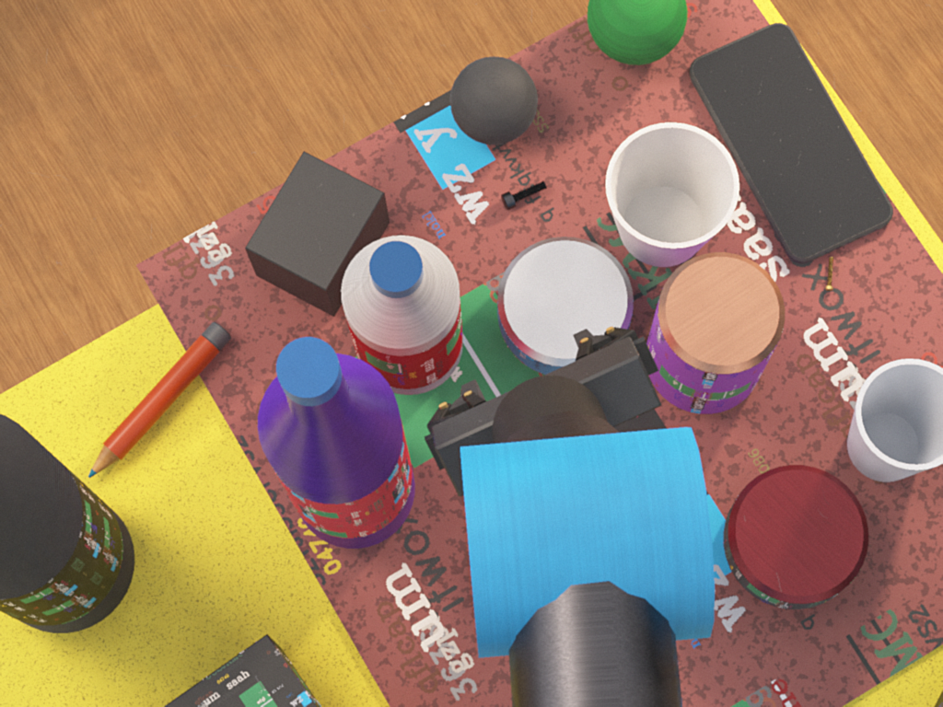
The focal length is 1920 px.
Q1. How far away from the viewer does the bolt at pixel (521, 194) sit?
1) 124 centimeters
2) 73 centimeters
3) 43 centimeters
A1. 1

Q2. Can you tell how far pixel (924, 399) is from the camera?
1) 117 centimeters
2) 192 centimeters
A2. 1

Q3. Distance, the cup at pixel (670, 191) to pixel (21, 271)?
1) 309 centimeters
2) 186 centimeters
3) 513 centimeters
4) 112 centimeters
A3. 4

Q4. If you stretched a string from the bolt at pixel (521, 194) straight to pixel (501, 43), how long would it be?
1) 64 centimeters
2) 102 centimeters
3) 25 centimeters
4) 40 centimeters
A4. 2

Q5. I'd like to know the distance between pixel (399, 509) and the can at pixel (715, 331).
1) 22 centimeters
2) 47 centimeters
A5. 1

Q6. Estimate the distance from the camera to the cup at pixel (670, 191).
1) 182 centimeters
2) 125 centimeters
3) 265 centimeters
A6. 2

Q7. How much farther off is pixel (226, 11) than pixel (399, 509)?
1) 109 centimeters
2) 214 centimeters
A7. 1

Q8. Say the depth of the can at pixel (715, 331).
1) 78 centimeters
2) 111 centimeters
A8. 2

